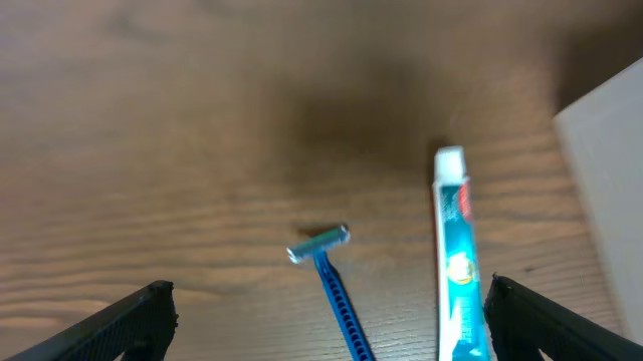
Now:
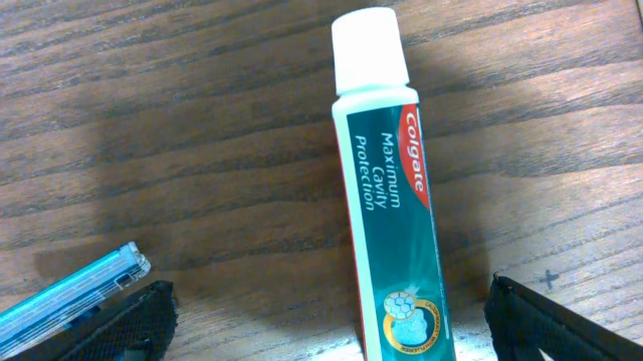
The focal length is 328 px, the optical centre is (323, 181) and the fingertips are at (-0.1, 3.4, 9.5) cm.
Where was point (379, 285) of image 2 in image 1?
[449, 250]
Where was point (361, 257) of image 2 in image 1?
[441, 239]
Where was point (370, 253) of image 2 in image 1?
[445, 237]
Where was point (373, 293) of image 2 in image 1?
[445, 253]
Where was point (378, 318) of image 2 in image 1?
[446, 265]
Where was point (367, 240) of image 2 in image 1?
[444, 232]
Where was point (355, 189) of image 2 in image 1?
[440, 213]
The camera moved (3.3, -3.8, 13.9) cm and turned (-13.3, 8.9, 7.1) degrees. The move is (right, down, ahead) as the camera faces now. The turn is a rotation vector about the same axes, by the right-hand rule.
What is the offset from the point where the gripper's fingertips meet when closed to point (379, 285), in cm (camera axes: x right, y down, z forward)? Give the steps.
Same point in image 1: (449, 250)
Lens distortion: small
With the camera's turn undone = (449, 250) rotated by (13.3, -8.9, -7.1) degrees = (394, 160)
Shift in y = 160 - 285 = -125 px
Pixels from centre = 160 - 181 = -21 px
Depth = (focal length · move down - pixels from centre · move ahead) / shift = (328 · (-3.8) - (-21) · 13.9) / (-125) = (-1246.4 - (-291.9)) / (-125) = -954.5 / (-125) = 7.6 cm
Right of the camera = (x - centre x) · depth / focal length = (379 - 323) · 7.6 / 328 = 1.3 cm
Down from the camera = (y - centre y) · depth / focal length = (285 - 181) · 7.6 / 328 = 2.4 cm
From the fingertips = (right, down, depth) - fingertips = (1.3, 2.4, 7.6) - (-0.1, 3.4, 9.5) = (1.4, -1.0, -1.9) cm
Would closing now pinch that exact spot? maybe
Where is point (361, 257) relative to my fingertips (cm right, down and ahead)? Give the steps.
Same point in image 1: (441, 239)
Lens distortion: small
With the camera's turn undone = (441, 239) rotated by (13.3, -8.9, -7.1) degrees = (387, 150)
Shift in y = 150 - 257 = -107 px
Pixels from centre = 150 - 181 = -31 px
Depth = (focal length · move down - pixels from centre · move ahead) / shift = (328 · (-3.8) - (-31) · 13.9) / (-107) = (-1246.4 - (-430.9)) / (-107) = -815.5 / (-107) = 7.6 cm
Right of the camera = (x - centre x) · depth / focal length = (361 - 323) · 7.6 / 328 = 0.9 cm
Down from the camera = (y - centre y) · depth / focal length = (257 - 181) · 7.6 / 328 = 1.8 cm
From the fingertips = (right, down, depth) - fingertips = (0.9, 1.8, 7.6) - (-0.1, 3.4, 9.5) = (1.0, -1.6, -1.9) cm
Would closing now pinch that exact spot? no
